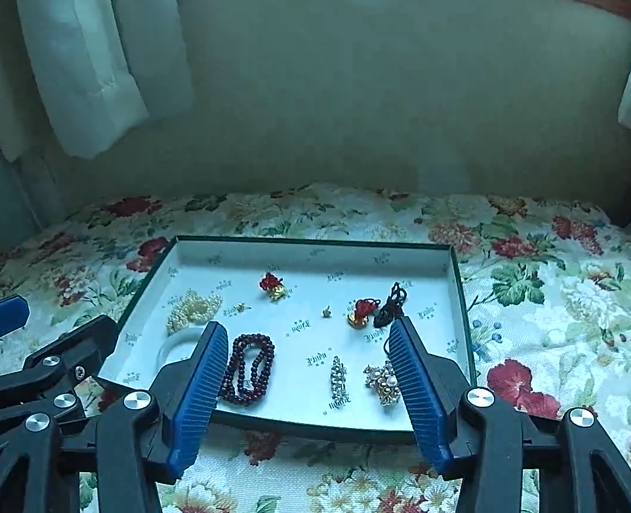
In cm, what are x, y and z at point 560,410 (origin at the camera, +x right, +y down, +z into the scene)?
(21.5, 13.8, 24.5)

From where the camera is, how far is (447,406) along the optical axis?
0.078 metres

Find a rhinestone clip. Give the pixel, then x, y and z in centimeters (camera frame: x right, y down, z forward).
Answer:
(338, 378), at (2.0, 10.3, 29.4)

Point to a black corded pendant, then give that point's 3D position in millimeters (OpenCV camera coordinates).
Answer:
[390,307], at (73, 50, 347)

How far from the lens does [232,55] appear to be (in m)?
0.495

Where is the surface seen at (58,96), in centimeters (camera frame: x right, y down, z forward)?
(-32.9, -20.1, 34.4)

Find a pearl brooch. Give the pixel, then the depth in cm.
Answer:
[381, 381], 28.6 cm

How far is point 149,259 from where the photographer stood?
469mm

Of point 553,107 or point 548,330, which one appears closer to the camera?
point 548,330

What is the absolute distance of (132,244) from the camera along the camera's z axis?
0.507m

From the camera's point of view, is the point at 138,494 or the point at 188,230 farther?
the point at 188,230

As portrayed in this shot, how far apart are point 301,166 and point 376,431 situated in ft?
1.537

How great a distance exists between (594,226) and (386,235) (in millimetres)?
356

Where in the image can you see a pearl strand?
[189, 307]

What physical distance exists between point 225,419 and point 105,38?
0.467 meters

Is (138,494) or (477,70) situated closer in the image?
(138,494)

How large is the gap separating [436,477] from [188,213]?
20.06 inches

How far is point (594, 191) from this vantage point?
0.558m

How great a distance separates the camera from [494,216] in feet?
1.619

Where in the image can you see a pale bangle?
(180, 344)

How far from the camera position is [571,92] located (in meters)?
0.459

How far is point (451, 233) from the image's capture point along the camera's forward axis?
1.549 ft

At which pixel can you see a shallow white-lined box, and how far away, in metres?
(462, 316), 0.306 metres
